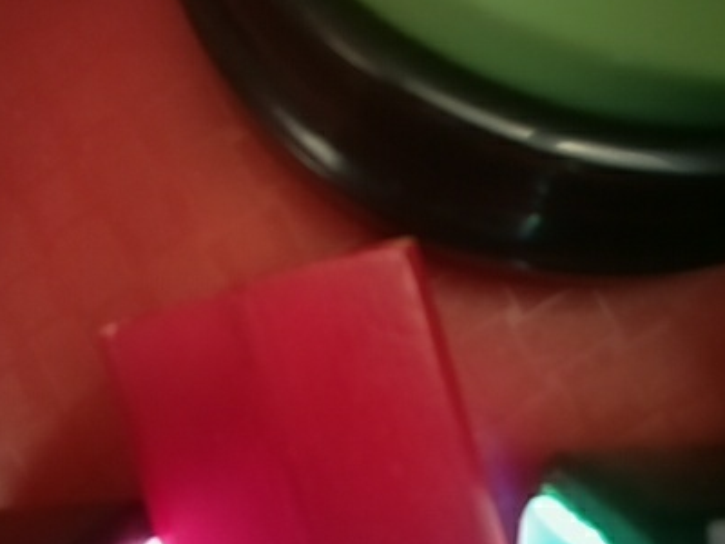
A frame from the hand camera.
> How far do you reckon the point at (122, 229) is from the point at (102, 127)? Give it in centimetres. Roughly is fine. Write numbers in words.
One centimetre
> Depth to the point at (524, 345), please. Give it in centimetres. Roughly is fine. Write numbers in words.
Six centimetres
> What is the depth value of the point at (102, 127)? Give it in centimetres. Roughly is fine. Write numbers in words.
Seven centimetres
